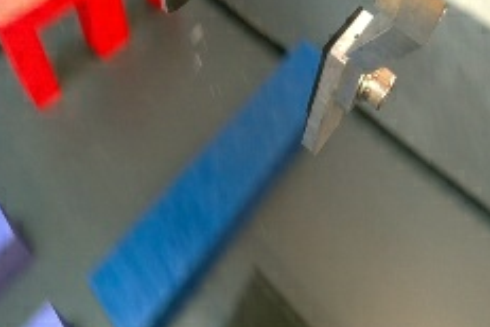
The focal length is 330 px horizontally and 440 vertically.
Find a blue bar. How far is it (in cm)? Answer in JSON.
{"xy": [147, 277], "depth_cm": 17.4}
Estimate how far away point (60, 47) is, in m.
0.31
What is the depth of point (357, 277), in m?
0.21
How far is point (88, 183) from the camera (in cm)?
24.1
